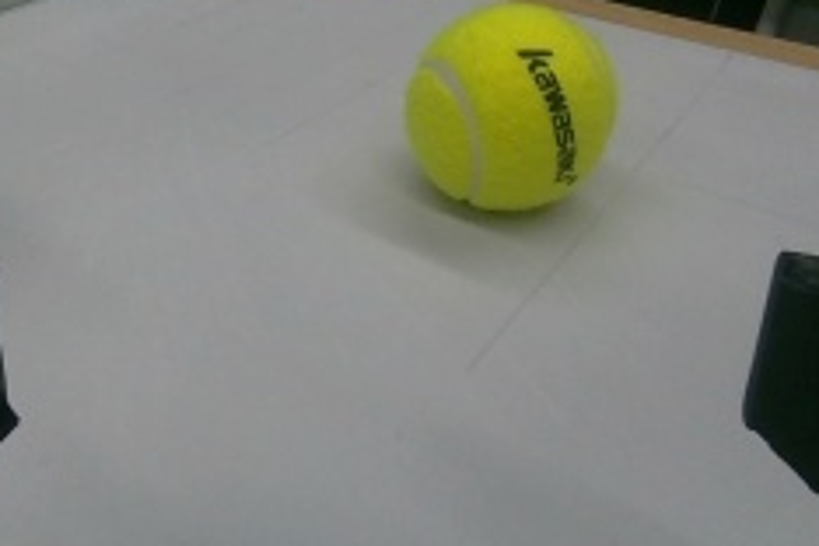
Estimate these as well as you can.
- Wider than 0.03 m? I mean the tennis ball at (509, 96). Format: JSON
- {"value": true}
